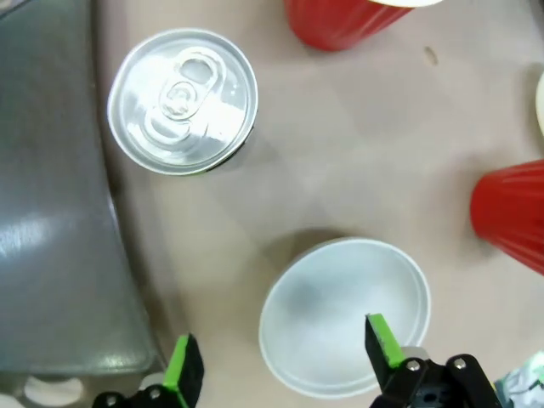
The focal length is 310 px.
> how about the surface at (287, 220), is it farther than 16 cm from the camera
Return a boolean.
true
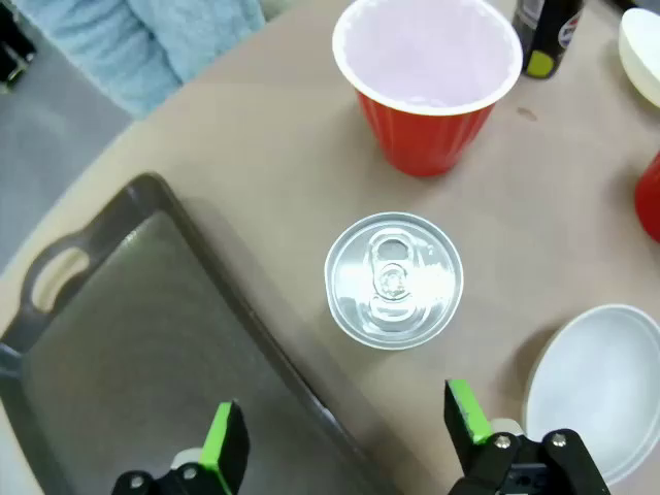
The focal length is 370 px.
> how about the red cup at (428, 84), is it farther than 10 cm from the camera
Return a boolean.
true
